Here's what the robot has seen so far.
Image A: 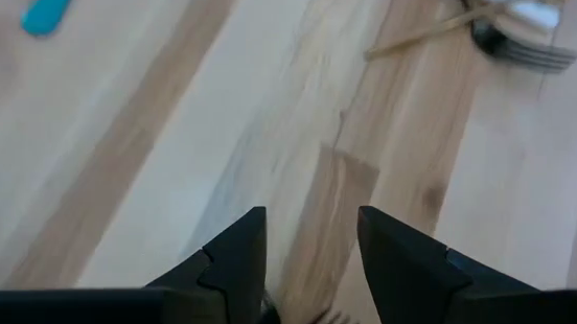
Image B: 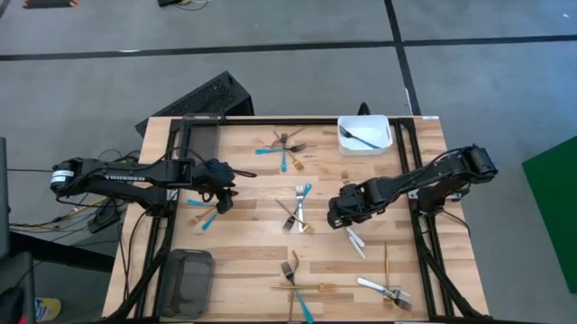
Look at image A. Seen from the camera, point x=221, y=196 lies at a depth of 19.6 cm.
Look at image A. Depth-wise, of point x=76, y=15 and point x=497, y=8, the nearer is point x=76, y=15.
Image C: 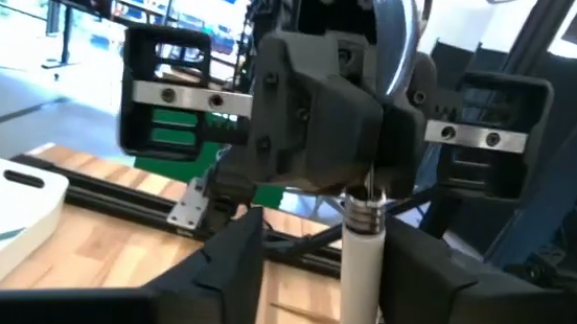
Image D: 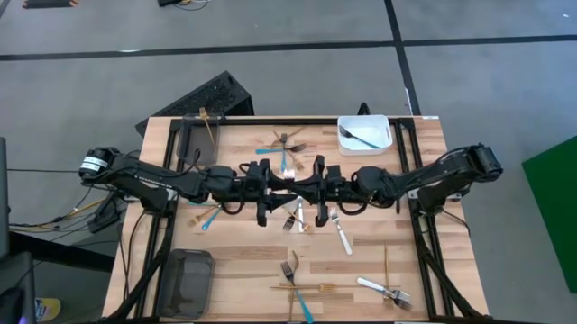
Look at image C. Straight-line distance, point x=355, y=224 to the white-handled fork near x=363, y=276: 1.5 cm.
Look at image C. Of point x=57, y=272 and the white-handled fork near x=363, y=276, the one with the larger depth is point x=57, y=272.
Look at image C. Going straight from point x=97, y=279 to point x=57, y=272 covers 4.8 cm.
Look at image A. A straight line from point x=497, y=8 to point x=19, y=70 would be 32.8 cm long.
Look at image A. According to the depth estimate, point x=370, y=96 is 22.4 cm from the camera.
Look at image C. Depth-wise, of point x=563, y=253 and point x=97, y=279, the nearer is point x=97, y=279.
